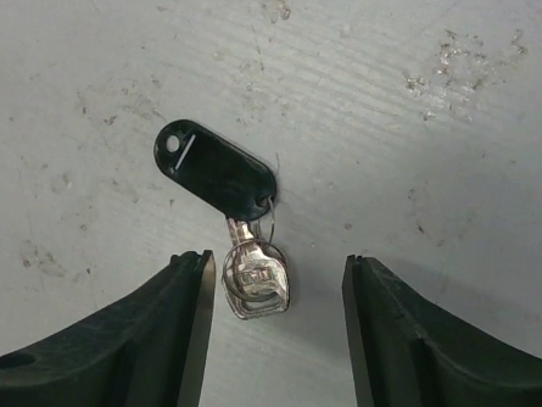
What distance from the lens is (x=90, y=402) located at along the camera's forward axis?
0.059m

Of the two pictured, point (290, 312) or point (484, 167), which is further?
point (290, 312)

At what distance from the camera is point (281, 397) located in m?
0.190

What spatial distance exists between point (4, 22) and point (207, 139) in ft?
0.315

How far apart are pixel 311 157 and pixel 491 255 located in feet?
0.219

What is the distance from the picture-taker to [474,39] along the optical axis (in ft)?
0.537

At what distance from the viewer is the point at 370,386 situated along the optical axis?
0.110 m

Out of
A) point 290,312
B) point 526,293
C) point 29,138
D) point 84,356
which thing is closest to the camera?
point 84,356

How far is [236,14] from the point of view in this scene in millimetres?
183

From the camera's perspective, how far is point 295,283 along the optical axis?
0.186m

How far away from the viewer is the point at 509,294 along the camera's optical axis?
168 millimetres

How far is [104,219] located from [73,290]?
0.032m

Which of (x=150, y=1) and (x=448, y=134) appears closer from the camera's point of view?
(x=448, y=134)

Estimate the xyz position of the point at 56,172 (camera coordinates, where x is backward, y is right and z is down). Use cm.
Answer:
(-20.6, -8.2, -1.2)

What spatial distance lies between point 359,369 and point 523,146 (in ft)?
0.296

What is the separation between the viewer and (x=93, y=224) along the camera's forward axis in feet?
0.669

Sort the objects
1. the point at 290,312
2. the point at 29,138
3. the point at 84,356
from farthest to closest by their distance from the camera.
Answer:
the point at 29,138
the point at 290,312
the point at 84,356

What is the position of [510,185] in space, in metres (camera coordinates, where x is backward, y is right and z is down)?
(-0.165, 0.076, -0.006)

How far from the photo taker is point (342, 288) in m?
0.181

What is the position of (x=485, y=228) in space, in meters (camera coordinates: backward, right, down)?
(-0.168, 0.069, 0.008)

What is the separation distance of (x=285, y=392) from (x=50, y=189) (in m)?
0.118

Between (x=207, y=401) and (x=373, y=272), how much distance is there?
10.6cm

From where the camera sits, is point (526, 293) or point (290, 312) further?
point (290, 312)
